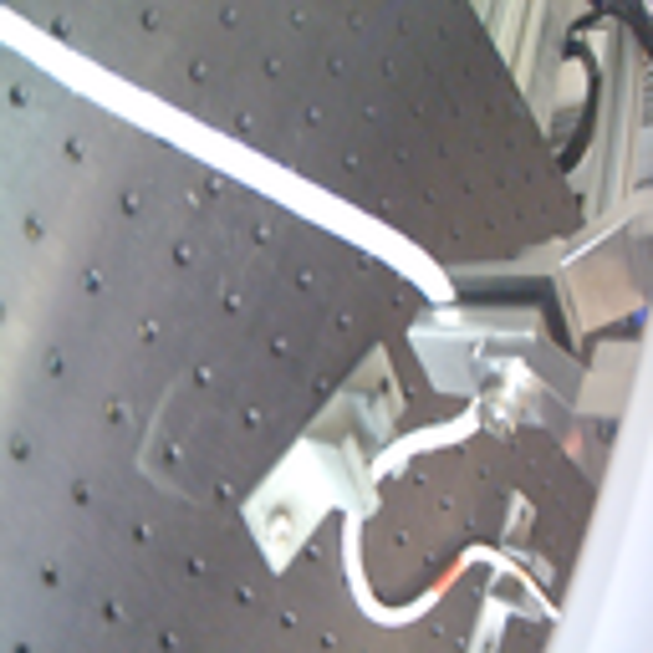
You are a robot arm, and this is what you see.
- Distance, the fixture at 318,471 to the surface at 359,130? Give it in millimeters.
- 120 millimeters
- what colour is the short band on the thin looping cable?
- Orange-red
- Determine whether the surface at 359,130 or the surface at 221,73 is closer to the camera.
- the surface at 221,73
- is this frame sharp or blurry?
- Blurry and low-res
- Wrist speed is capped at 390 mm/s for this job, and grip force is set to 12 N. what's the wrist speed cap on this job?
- The wrist speed is capped at 390 mm/s.
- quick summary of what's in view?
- A metal plate with a grid of holes, with metal brackets and blocks on it and white cable or tubing running between them.
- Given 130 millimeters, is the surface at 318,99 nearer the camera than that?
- no
